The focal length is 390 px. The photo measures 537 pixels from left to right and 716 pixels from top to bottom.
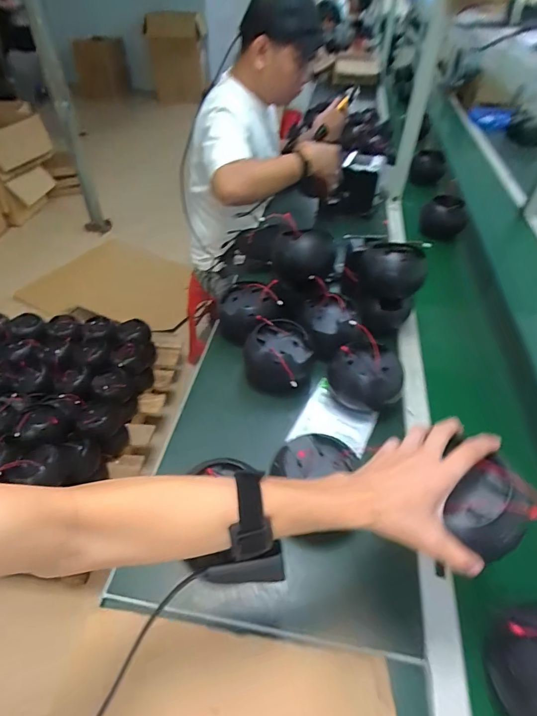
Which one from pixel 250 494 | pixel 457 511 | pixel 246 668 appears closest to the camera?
pixel 250 494

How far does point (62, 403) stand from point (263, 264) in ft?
2.45

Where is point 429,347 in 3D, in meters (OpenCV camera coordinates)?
(0.336, -0.021, 0.819)

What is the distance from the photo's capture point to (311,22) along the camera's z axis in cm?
91.6

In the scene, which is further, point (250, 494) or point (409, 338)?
point (409, 338)

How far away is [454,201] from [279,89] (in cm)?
57.1

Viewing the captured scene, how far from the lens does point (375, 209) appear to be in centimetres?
120.6

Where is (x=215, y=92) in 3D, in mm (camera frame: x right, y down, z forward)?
(-136, -681, 1003)

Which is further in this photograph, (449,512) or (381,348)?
(381,348)

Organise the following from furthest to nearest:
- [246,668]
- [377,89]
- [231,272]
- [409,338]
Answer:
1. [377,89]
2. [231,272]
3. [409,338]
4. [246,668]

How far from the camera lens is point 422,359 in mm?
795

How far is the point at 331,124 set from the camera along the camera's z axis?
3.895 ft

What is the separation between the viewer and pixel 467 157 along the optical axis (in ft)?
5.79

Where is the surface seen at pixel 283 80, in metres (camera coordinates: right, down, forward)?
(0.038, -0.716, 1.011)

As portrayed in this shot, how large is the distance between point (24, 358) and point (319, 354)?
1.15 m

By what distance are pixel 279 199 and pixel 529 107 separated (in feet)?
4.71

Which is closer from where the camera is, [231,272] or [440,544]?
[440,544]

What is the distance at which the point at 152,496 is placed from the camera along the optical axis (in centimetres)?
30.7

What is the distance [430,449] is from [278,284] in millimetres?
533

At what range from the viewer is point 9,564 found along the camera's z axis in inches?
10.20

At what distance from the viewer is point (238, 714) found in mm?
413

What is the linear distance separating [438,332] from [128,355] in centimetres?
103.1

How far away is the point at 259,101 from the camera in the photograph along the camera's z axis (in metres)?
1.07
